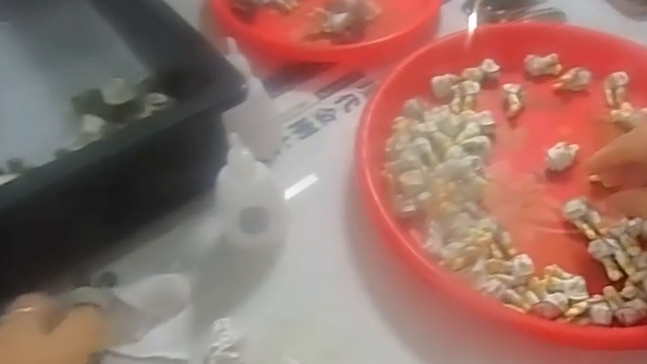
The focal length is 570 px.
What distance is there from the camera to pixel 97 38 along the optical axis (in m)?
0.541

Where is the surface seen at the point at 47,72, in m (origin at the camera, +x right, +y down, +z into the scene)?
(-0.227, -0.091, 0.519)

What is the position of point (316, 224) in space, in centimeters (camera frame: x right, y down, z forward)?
(-0.3, 3.0, 40.4)

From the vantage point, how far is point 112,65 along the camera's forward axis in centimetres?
52.0

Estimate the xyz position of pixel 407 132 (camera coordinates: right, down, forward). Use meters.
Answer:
(0.066, -0.038, 0.437)

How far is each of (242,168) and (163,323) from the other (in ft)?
0.357

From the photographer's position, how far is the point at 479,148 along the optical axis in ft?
1.353

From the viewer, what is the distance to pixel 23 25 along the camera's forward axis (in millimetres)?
544

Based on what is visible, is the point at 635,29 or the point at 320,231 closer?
the point at 320,231

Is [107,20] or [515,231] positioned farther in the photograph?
[107,20]

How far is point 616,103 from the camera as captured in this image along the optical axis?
45.8 centimetres

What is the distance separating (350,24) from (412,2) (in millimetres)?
66

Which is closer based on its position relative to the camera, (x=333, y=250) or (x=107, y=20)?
(x=333, y=250)

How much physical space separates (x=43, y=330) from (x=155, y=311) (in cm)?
7.5

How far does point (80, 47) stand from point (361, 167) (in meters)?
0.294

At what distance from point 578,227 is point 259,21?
34.1 cm

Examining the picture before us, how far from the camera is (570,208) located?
38.4cm

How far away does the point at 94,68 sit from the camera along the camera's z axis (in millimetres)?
524

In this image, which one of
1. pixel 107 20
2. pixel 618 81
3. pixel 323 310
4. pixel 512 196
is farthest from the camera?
pixel 107 20

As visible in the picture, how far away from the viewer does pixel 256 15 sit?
558 mm

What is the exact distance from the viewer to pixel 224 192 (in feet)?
1.211

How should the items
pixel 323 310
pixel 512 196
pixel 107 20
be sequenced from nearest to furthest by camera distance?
pixel 323 310 → pixel 512 196 → pixel 107 20

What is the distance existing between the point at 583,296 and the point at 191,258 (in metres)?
0.253
